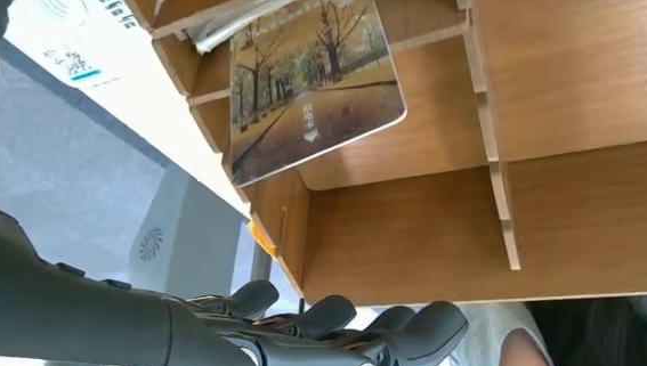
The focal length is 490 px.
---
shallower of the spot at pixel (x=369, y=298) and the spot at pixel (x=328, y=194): spot at pixel (x=369, y=298)
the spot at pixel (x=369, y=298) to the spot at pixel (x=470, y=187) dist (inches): 2.6
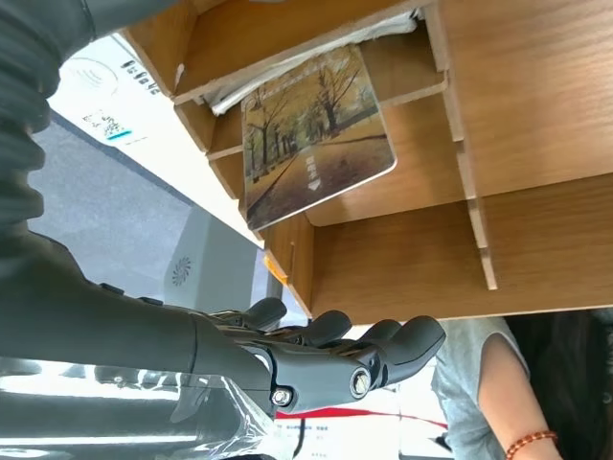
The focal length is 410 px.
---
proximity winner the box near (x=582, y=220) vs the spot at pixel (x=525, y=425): box near (x=582, y=220)
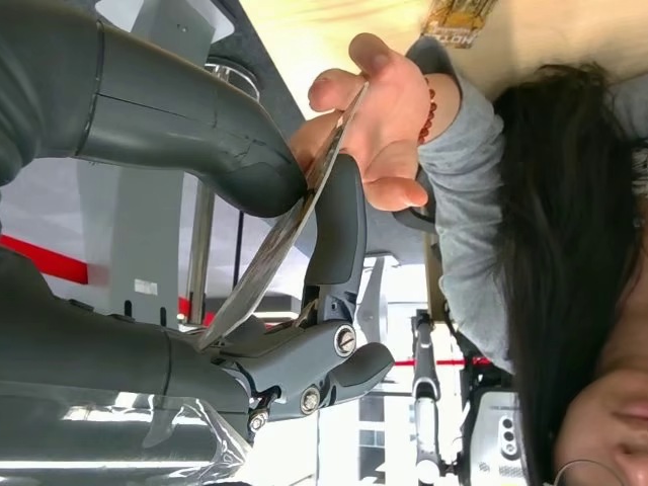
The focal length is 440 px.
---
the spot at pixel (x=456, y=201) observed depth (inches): 18.2
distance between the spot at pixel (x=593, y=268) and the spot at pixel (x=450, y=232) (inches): 5.3
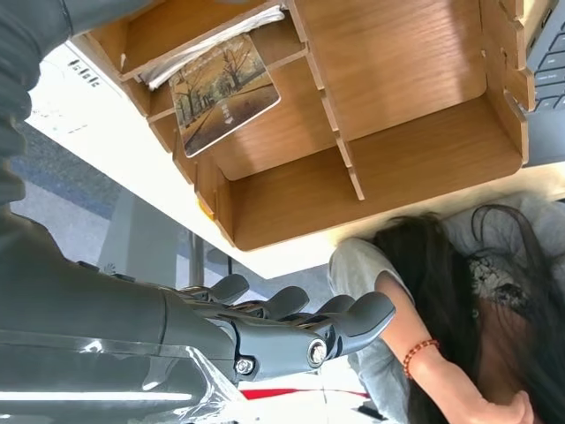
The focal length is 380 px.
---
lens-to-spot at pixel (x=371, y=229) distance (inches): 22.2
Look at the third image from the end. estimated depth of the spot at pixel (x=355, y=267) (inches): 8.7
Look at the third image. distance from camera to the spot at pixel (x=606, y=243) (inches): 16.2
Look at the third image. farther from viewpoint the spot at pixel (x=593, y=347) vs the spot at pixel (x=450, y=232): spot at pixel (x=450, y=232)
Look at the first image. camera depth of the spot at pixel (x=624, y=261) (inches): 6.8
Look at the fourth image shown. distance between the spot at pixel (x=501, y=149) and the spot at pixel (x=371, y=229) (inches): 13.6
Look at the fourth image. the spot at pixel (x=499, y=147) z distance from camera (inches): 8.8
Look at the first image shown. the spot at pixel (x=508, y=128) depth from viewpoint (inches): 7.9
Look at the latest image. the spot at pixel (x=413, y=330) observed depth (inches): 17.4
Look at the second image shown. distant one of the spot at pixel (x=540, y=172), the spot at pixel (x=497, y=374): spot at pixel (x=497, y=374)
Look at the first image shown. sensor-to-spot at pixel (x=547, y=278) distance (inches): 7.2
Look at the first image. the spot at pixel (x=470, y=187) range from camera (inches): 8.4
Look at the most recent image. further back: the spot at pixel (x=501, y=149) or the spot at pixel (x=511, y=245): spot at pixel (x=511, y=245)
